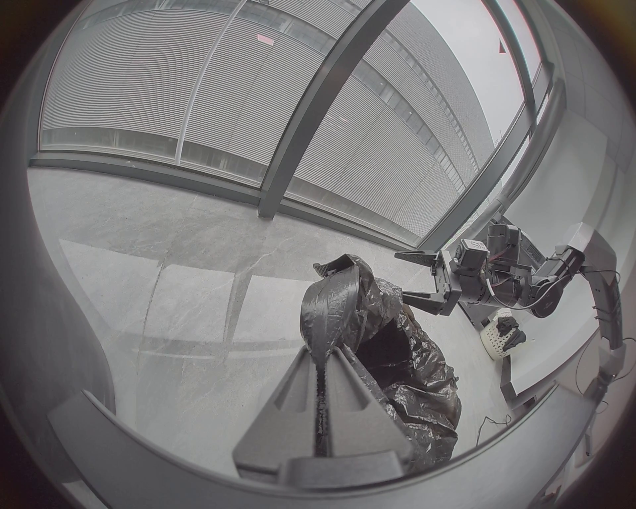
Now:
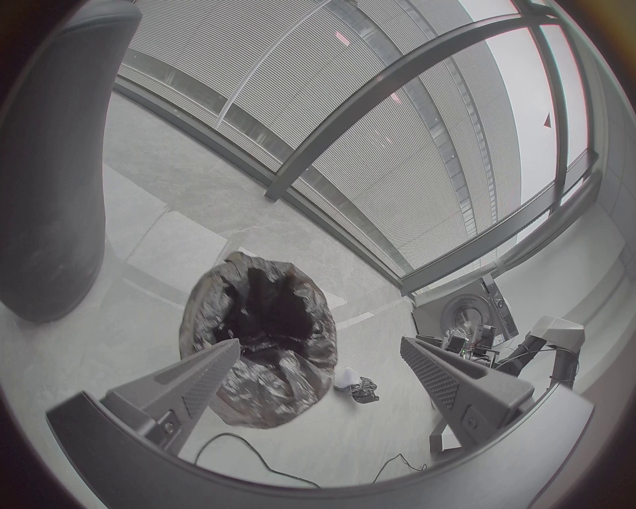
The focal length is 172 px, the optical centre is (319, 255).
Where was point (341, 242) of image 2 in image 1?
[351, 235]
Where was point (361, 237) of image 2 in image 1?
[367, 222]
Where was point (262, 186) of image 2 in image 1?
[252, 207]
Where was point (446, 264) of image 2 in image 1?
[453, 219]
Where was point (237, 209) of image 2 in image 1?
[238, 242]
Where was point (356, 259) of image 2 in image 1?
[371, 247]
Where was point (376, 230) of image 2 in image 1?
[380, 210]
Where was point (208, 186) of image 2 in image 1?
[195, 229]
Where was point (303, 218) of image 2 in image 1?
[306, 225]
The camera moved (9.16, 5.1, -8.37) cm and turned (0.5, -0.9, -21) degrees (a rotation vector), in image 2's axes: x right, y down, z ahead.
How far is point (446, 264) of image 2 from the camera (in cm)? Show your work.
Match in image 1: (453, 219)
Lens distortion: too large to triangulate
Depth ~ 127.0 cm
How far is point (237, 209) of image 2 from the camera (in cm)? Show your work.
Match in image 1: (238, 242)
Lens distortion: too large to triangulate
Depth ~ 60.0 cm
